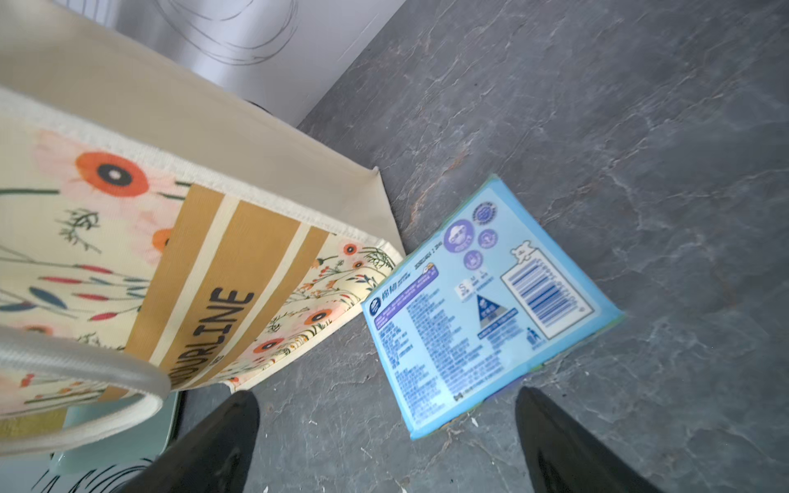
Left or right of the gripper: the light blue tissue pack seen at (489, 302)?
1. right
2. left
1

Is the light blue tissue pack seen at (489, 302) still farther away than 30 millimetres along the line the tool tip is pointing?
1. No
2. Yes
2

